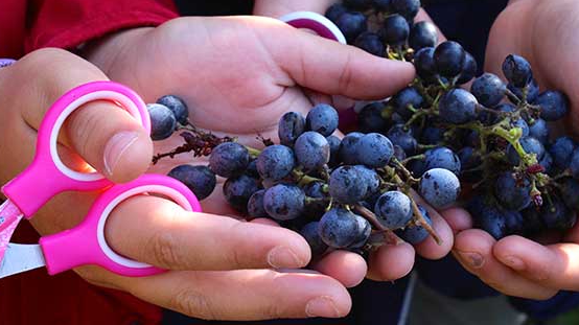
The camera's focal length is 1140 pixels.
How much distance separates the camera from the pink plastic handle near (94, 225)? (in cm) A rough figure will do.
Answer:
38
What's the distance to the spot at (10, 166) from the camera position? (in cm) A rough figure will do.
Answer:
42
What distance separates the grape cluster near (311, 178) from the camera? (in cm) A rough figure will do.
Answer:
41
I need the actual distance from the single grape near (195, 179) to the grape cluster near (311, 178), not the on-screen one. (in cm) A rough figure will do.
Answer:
4
